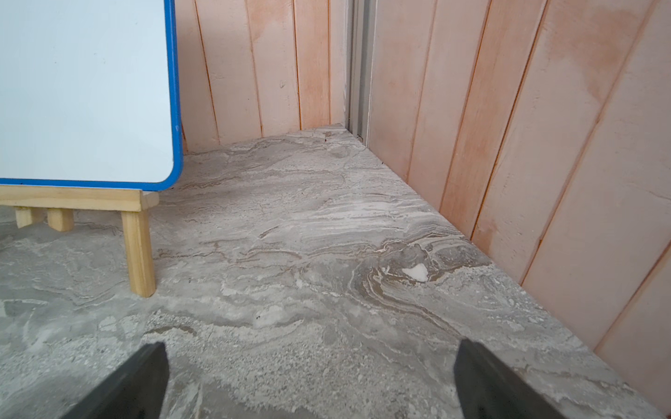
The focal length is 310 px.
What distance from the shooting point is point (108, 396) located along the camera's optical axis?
0.232ft

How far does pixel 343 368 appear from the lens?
8.69 inches

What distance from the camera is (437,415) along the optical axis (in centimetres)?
20.1

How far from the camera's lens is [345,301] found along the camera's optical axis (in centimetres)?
26.2

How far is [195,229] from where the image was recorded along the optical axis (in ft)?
1.07

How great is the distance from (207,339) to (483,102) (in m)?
0.31

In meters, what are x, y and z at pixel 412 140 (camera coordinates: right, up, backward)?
(0.102, 0.089, -0.423)

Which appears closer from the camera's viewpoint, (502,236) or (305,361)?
(305,361)

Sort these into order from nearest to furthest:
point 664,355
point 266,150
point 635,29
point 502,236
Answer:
point 635,29, point 664,355, point 502,236, point 266,150

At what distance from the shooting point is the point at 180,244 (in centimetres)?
30.9

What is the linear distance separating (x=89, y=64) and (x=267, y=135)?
320 mm

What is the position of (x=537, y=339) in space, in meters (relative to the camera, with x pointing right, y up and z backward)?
(0.144, -0.086, -0.243)

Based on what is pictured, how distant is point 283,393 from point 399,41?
39.9 centimetres

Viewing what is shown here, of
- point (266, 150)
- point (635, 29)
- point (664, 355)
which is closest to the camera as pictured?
point (635, 29)

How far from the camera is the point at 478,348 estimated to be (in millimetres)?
93

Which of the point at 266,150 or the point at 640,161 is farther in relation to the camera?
the point at 266,150

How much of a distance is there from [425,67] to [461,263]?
0.716 ft

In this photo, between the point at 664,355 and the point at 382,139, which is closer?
the point at 664,355

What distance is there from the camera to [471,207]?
34.3cm

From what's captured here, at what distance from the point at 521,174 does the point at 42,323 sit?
413 millimetres

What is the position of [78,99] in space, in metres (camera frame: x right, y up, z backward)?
(-0.196, 0.078, -0.220)

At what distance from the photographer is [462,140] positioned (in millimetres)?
338

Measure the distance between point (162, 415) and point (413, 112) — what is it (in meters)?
0.38
